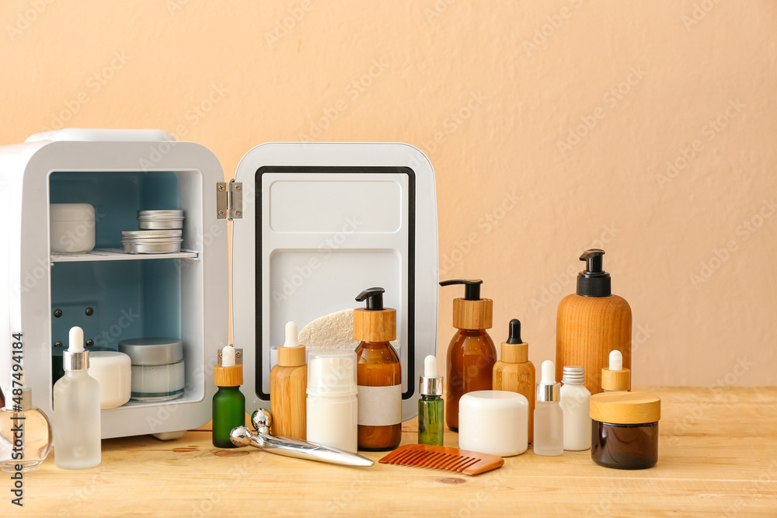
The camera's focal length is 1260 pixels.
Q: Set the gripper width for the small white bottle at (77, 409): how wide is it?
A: 3.7 cm
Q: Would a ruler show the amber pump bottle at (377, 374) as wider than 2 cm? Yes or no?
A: yes
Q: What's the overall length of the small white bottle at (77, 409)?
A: 11.6 cm
